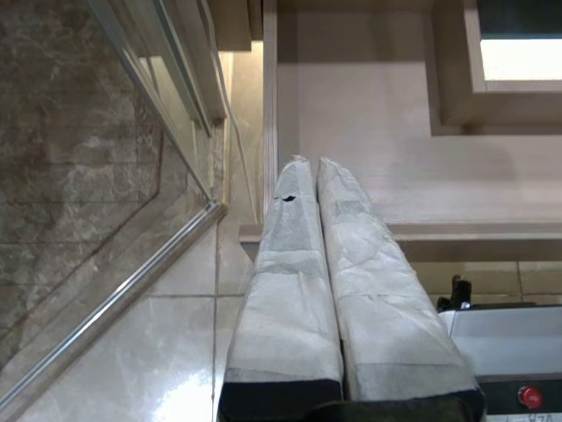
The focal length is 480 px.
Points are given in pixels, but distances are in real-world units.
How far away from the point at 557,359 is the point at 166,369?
61.5 centimetres

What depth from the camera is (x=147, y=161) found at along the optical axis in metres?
0.927

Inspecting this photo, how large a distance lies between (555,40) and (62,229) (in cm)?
92.4

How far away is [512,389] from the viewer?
0.647 meters

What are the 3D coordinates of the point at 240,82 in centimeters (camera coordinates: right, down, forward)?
(-9.1, -27.1, 99.7)

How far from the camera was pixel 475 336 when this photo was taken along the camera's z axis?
661 mm

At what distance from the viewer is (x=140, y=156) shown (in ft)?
3.046

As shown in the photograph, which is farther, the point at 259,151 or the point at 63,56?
the point at 63,56

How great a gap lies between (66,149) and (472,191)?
2.432 feet

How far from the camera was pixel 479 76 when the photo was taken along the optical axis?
0.604m

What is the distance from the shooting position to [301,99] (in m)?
0.712

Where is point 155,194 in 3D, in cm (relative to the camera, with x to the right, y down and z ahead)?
(-24.6, -3.2, 91.1)

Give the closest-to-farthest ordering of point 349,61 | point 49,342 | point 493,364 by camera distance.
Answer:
point 493,364 → point 349,61 → point 49,342

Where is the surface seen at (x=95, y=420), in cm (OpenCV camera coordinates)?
(-32.3, 36.2, 81.8)

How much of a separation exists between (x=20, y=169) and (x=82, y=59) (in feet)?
0.849

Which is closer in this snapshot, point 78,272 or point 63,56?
point 78,272

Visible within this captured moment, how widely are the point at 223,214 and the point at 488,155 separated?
0.480 metres

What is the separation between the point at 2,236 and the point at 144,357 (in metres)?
0.348

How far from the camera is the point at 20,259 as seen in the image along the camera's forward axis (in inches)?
33.85

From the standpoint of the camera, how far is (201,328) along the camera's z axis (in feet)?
2.843

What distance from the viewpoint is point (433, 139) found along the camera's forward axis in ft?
2.318

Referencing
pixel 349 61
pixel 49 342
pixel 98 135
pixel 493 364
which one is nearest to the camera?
pixel 493 364
